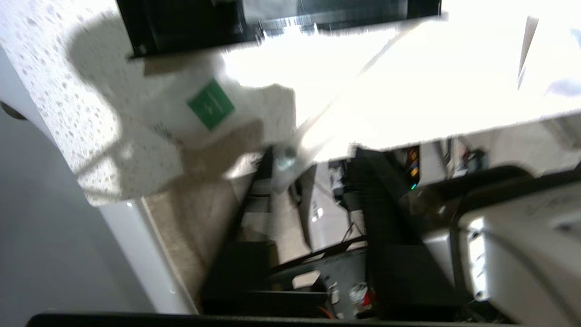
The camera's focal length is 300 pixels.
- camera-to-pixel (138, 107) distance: 23.6 centimetres.
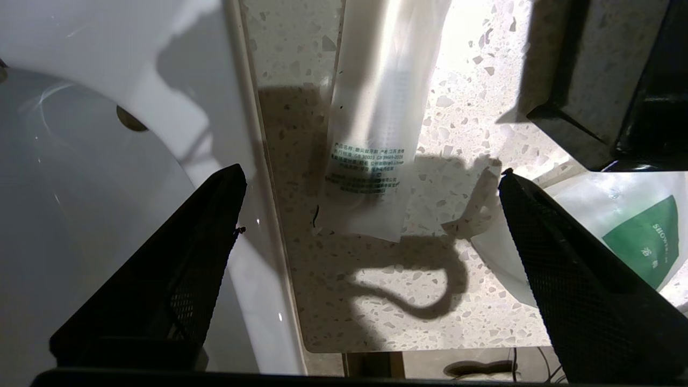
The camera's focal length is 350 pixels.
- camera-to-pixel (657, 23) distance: 7.6 centimetres.
